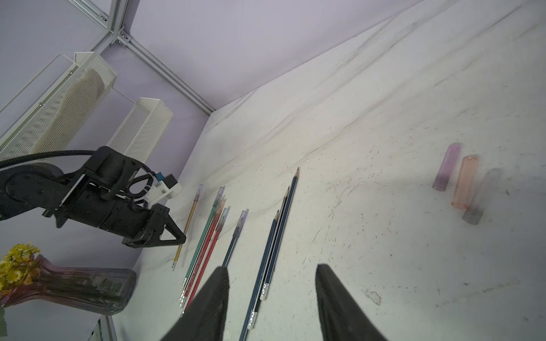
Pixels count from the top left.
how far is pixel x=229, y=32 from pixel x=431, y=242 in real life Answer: 60 cm
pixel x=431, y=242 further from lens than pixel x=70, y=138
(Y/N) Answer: N
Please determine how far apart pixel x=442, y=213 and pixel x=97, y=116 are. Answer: 83 cm
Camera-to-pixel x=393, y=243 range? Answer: 19 cm
